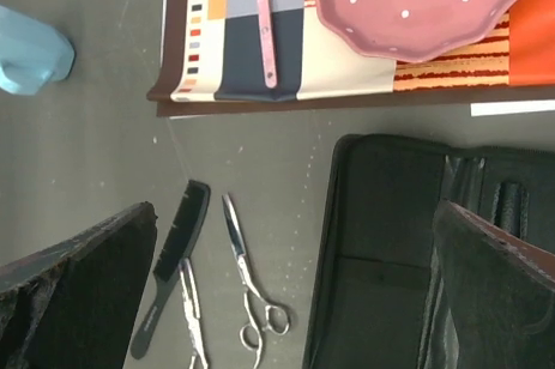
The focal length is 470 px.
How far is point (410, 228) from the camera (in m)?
0.387
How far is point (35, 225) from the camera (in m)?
0.591
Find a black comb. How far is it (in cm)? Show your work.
Position in the image: (191, 215)
Edge pixels: (134, 356), (203, 184)
Apparent span = sqrt((203 - 134)^2 + (356 - 184)^2) = 185 px
True span ≈ 20.5 cm
Depth = focal length * true span / apparent span = 470 * 20.5 / 185 = 52.1 cm
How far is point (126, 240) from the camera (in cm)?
12.3
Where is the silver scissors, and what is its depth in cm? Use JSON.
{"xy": [276, 314], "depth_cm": 44.1}
